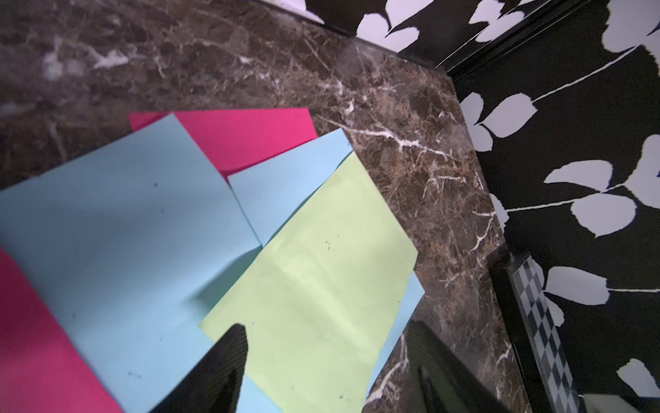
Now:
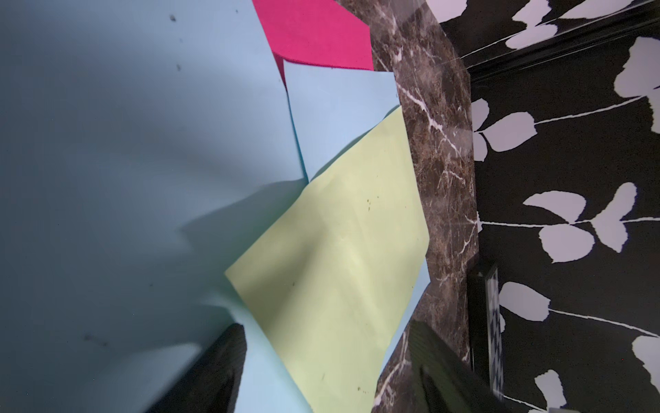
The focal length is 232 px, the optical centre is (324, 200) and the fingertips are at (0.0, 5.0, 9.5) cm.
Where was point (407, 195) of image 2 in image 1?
[375, 222]
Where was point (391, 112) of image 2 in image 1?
[344, 160]
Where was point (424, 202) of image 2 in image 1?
[406, 215]
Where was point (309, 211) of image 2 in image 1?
[265, 268]
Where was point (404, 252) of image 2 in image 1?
[380, 273]
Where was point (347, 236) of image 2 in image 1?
[309, 276]
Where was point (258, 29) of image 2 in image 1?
[206, 163]
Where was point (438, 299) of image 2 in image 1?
[446, 299]
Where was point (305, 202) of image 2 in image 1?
[260, 262]
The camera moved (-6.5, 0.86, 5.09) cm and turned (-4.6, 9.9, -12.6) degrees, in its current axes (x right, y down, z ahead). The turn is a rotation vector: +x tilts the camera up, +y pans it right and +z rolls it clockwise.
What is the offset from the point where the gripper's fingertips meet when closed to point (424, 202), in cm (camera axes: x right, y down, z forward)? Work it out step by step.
Match in image 1: (406, 215)
Lens distortion: small
With the camera's turn undone = (406, 215) rotated by (4.6, -9.9, 12.6) degrees = (360, 209)
Shift in x = 360 - 424 = -64 px
Pixels from centre = 360 - 324 = 36 px
Depth = (focal length · move right - pixels from centre · move ahead) / shift = (232 · (-6.5) - 36 · 5.09) / (-64) = (-1508 - 183.24) / (-64) = -1691.24 / (-64) = 26.4 cm
Right of the camera = (x - centre x) · depth / focal length = (424 - 324) · 26.4 / 232 = 11.4 cm
Down from the camera = (y - centre y) · depth / focal length = (202 - 200) · 26.4 / 232 = 0.2 cm
Offset = (right, down, depth) - fingertips = (11.4, 0.2, 26.4) - (0.0, 5.0, 9.5) = (11.4, -4.8, 16.9) cm
Between the fingers? no
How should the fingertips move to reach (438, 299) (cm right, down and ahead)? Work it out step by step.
Match in image 1: (446, 299)
Lens distortion: small
With the camera's turn undone = (446, 299) rotated by (4.6, -9.9, 12.6) degrees = (376, 290)
Shift in x = 376 - 438 = -62 px
Pixels from centre = 376 - 324 = 52 px
Depth = (focal length · move right - pixels from centre · move ahead) / shift = (232 · (-6.5) - 52 · 5.09) / (-62) = (-1508 - 264.68) / (-62) = -1772.68 / (-62) = 28.6 cm
Right of the camera ≈ 14.2 cm
Down from the camera ≈ 11.5 cm
Offset = (right, down, depth) - fingertips = (14.2, 11.5, 28.6) - (0.0, 5.0, 9.5) = (14.2, 6.5, 19.1) cm
Between the fingers? no
